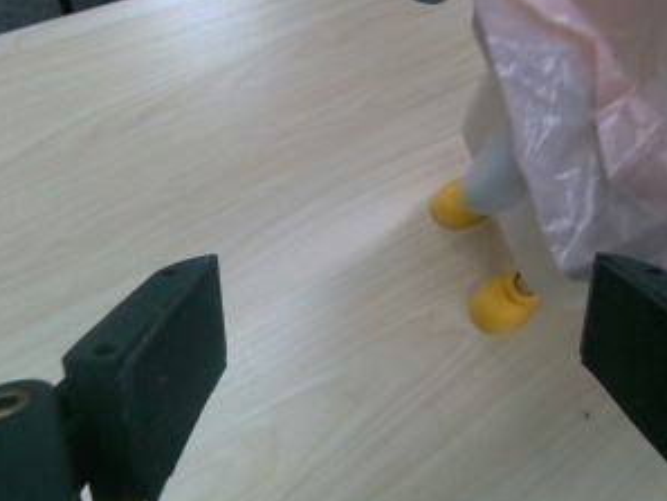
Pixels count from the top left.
The point at column 214, row 367 appears at a camera distance of 9 centimeters.
The distance between the camera and the point at column 479, row 427 comes out to 30 centimeters.
The Euclidean distance from the point at column 362, row 472 to the point at column 214, row 367 measures 22 centimeters.
The camera sees the point at column 477, row 367 at a depth of 31 centimeters.
The distance between the camera and the point at column 362, row 472 comes out to 28 centimeters.
The depth at the point at column 160, row 252 is 32 centimeters.
Of the two, the point at column 311, row 272 and the point at column 28, row 23, the one nearest the camera is the point at column 311, row 272.
The distance from the point at column 479, row 427 to the point at column 477, row 367 is 4 centimeters.
